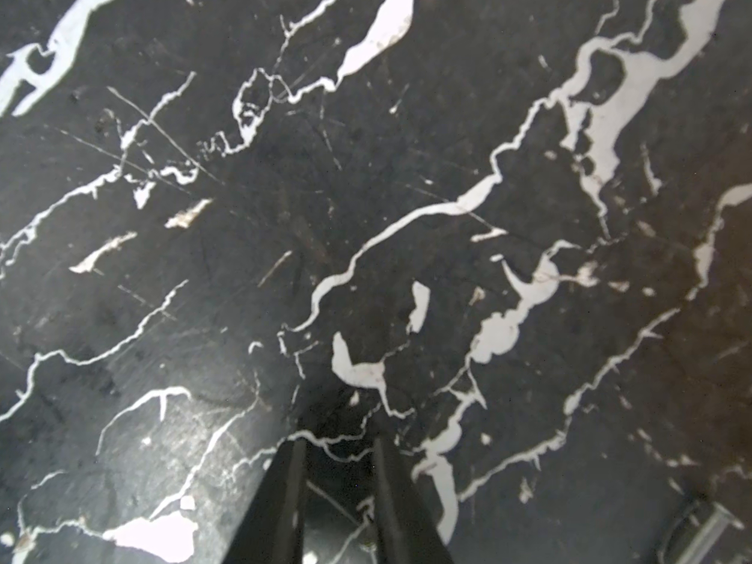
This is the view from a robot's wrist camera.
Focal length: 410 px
**Left or right of the gripper: the blurred short grey metal rod at pixel (696, 545)?**
Confirmed: right.

**In this wrist-cam shot, should you move up or down to point straight at the blurred short grey metal rod at pixel (696, 545)?**
Camera frame says down.

